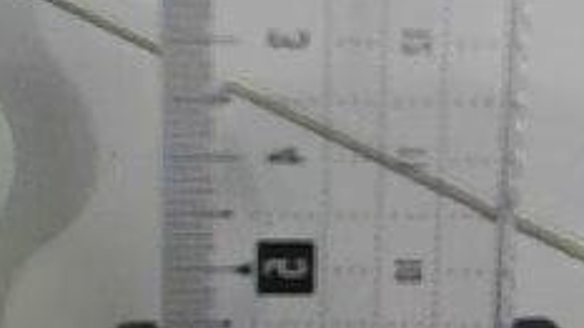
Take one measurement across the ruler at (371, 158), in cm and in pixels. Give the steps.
Real size ≈ 3.1 cm
Edge pixels: (166, 158), (517, 158)
Size in the image = 517 − 166 = 351 px
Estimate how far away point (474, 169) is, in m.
0.108
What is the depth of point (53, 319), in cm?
26.7
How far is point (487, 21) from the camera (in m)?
0.106
